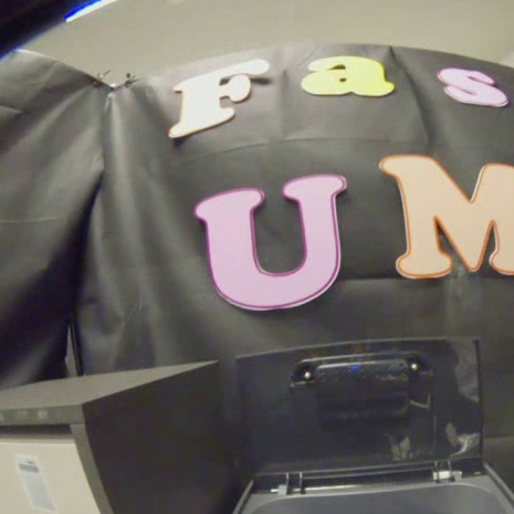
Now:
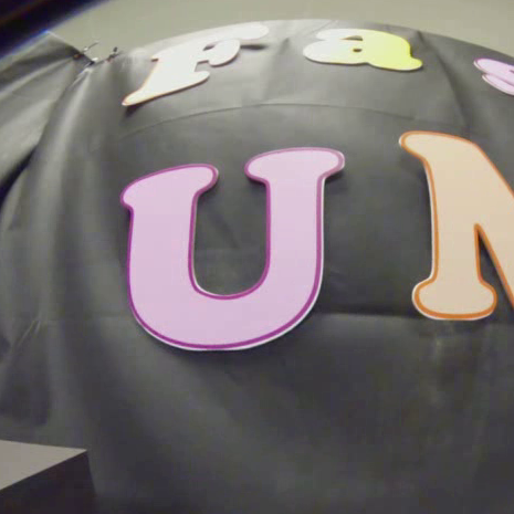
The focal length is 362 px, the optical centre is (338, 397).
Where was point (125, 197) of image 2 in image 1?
[197, 212]
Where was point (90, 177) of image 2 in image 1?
[158, 194]
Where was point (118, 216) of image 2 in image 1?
[193, 225]
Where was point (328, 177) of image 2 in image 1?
[337, 194]
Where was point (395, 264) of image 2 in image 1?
[387, 246]
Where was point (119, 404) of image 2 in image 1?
[210, 350]
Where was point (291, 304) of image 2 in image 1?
[322, 276]
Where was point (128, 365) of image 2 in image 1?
[216, 324]
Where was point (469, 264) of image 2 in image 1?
[431, 242]
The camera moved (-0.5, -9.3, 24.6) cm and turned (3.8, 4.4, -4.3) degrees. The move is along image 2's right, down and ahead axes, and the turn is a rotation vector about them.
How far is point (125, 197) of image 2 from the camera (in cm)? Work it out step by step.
Same point in image 1: (197, 212)
Lens distortion: too large to triangulate
Estimated depth ≈ 37.0 cm
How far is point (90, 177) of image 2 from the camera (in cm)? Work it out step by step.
Same point in image 1: (158, 194)
Lens distortion: too large to triangulate
Estimated depth ≈ 35.8 cm
